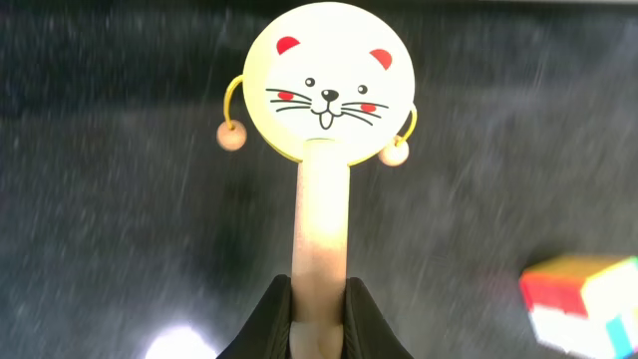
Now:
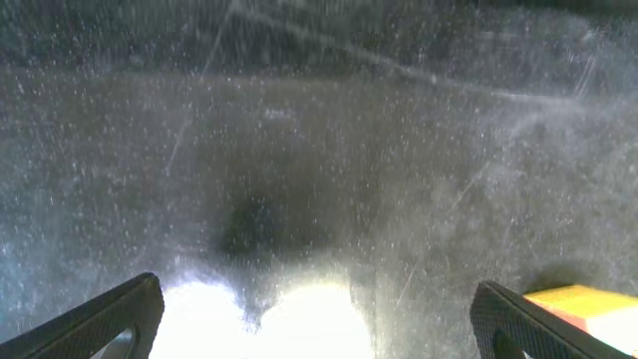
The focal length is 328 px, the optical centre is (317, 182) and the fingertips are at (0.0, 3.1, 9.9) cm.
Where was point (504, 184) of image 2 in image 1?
[489, 176]
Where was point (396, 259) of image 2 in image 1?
[405, 261]
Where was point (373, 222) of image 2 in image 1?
[379, 230]
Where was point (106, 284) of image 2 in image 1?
[130, 331]
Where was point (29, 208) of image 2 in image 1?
[41, 264]
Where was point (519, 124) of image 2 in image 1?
[493, 121]
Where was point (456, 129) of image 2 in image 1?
[439, 133]
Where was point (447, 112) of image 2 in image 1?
[429, 119]
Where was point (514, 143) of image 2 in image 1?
[491, 138]
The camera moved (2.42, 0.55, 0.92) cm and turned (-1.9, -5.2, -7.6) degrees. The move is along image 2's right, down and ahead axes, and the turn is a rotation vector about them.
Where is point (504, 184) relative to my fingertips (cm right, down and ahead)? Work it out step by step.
Same point in image 1: (489, 176)
Lens distortion: small
Corrected for the turn = (489, 176) rotated by (1.9, 5.2, 7.6) degrees = (529, 191)
Parallax in x = 529 − 504 = 25 px
Pixels from centre = 529 − 317 = 212 px
Depth = (focal length × move right − pixels from centre × move ahead) ÷ parallax = (328 × 2.42 − 212 × 0.92) ÷ 25 = (793.76 − 195.04) ÷ 25 = 598.72 ÷ 25 = 23.9 cm
Right of the camera ≈ 13.8 cm
Down from the camera ≈ 0.2 cm
From the fingertips = (right, down, depth) − fingertips = (13.8, 0.2, 23.9) − (0.0, 3.1, 9.9) = (13.8, -2.9, 14.0) cm
Between the fingers? no
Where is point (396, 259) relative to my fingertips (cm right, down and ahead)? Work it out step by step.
Same point in image 1: (405, 261)
Lens distortion: small
Corrected for the turn = (405, 261) rotated by (1.9, 5.2, 7.6) degrees = (426, 265)
Parallax in x = 426 − 396 = 30 px
Pixels from centre = 426 − 317 = 109 px
Depth = (focal length × move right − pixels from centre × move ahead) ÷ parallax = (328 × 2.42 − 109 × 0.92) ÷ 30 = (793.76 − 100.28) ÷ 30 = 693.48 ÷ 30 = 23.1 cm
Right of the camera = (x − centre x) × depth ÷ focal length = (396 − 317) × 23.1 ÷ 328 = 5.6 cm
Down from the camera = (y − centre y) × depth ÷ focal length = (259 − 182) × 23.1 ÷ 328 = 5.4 cm
From the fingertips = (right, down, depth) − fingertips = (5.6, 5.4, 23.1) − (0.0, 3.1, 9.9) = (5.6, 2.3, 13.2) cm
Between the fingers? no
